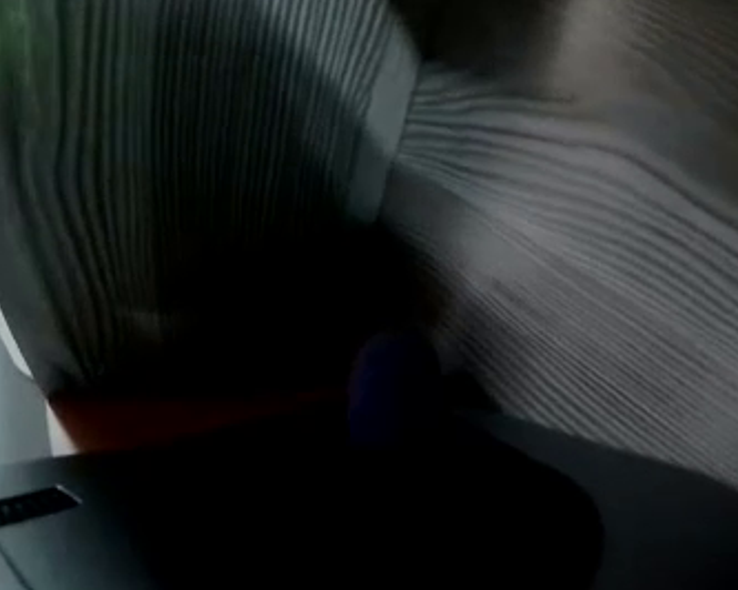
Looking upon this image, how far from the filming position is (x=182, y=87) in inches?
2.51

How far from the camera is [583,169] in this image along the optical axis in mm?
74

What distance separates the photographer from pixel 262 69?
0.235 feet

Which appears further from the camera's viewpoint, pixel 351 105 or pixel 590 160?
pixel 351 105

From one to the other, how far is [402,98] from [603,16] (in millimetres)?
69

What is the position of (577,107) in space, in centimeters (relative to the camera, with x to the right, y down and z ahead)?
(5.5, -4.7, 6.9)

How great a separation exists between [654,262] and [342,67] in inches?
4.00

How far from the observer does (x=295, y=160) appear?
0.316 ft

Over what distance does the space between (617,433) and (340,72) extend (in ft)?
0.46

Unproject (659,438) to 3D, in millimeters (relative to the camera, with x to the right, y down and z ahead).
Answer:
(82, 45, 76)

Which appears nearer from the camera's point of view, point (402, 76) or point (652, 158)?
point (652, 158)

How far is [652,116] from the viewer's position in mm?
57

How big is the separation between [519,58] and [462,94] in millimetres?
22

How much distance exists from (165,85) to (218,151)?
0.02 metres

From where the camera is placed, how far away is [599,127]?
2.65 inches

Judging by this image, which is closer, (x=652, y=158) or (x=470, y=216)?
(x=652, y=158)

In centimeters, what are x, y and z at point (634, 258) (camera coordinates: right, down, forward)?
(6.8, -0.7, 7.1)

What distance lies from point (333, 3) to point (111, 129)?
6.5 cm

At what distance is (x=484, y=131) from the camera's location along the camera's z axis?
0.299 feet

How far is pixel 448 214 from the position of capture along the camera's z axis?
0.363 feet

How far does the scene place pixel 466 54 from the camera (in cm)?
8.6
